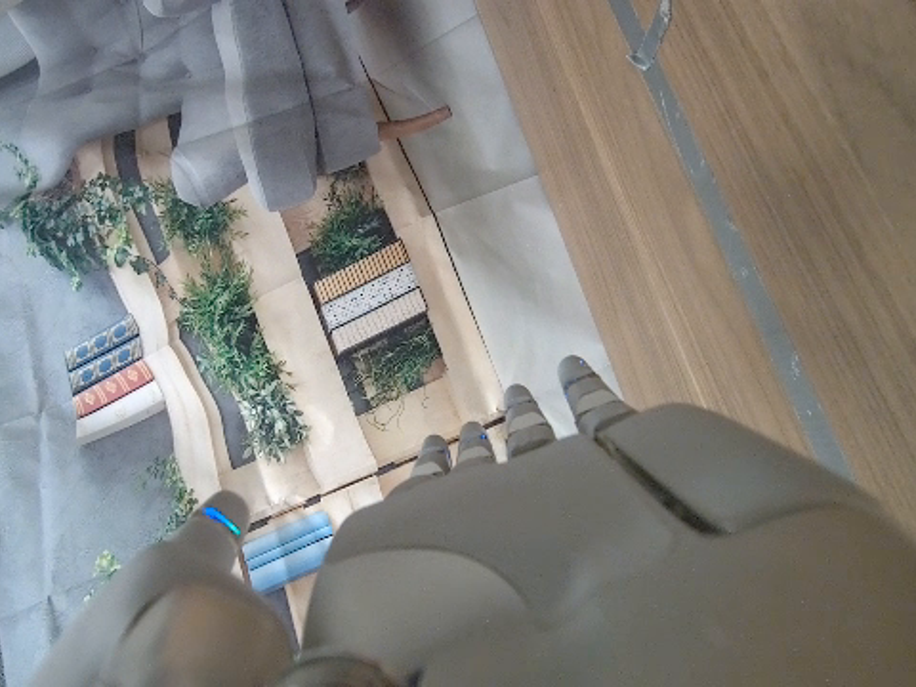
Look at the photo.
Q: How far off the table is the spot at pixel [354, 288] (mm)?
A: 254 millimetres
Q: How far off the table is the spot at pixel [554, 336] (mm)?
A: 46 millimetres
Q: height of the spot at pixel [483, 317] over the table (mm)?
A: 116 millimetres
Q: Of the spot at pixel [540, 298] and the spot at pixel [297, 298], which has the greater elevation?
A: the spot at pixel [297, 298]
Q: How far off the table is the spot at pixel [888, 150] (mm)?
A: 0 millimetres
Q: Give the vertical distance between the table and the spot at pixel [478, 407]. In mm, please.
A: 153 millimetres
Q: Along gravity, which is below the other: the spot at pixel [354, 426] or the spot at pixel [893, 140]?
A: the spot at pixel [893, 140]
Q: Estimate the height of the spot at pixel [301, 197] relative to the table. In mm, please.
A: 285 millimetres
